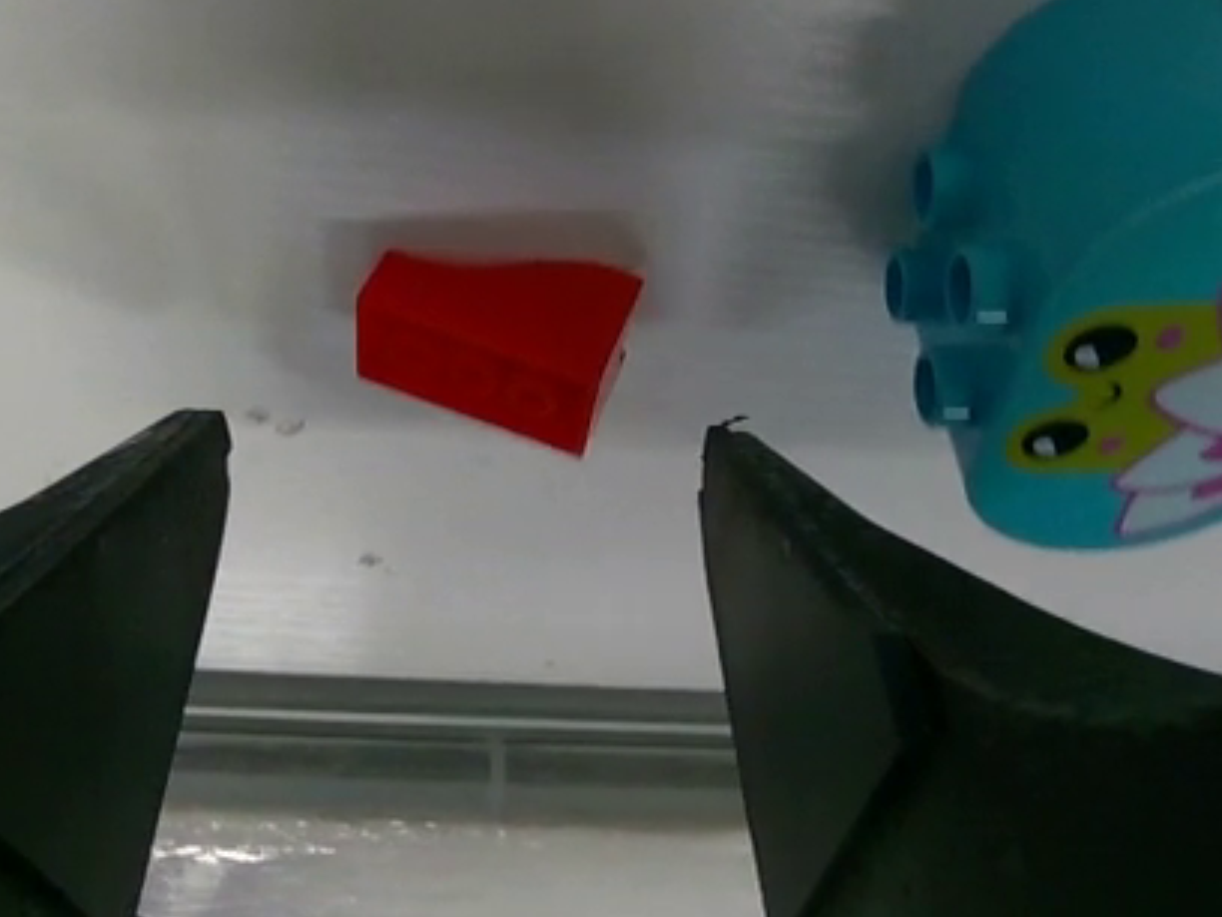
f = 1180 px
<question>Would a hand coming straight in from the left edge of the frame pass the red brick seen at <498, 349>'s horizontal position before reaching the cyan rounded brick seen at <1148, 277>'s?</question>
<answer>Yes</answer>
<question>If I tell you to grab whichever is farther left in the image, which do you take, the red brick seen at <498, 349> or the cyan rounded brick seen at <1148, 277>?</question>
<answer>The red brick</answer>
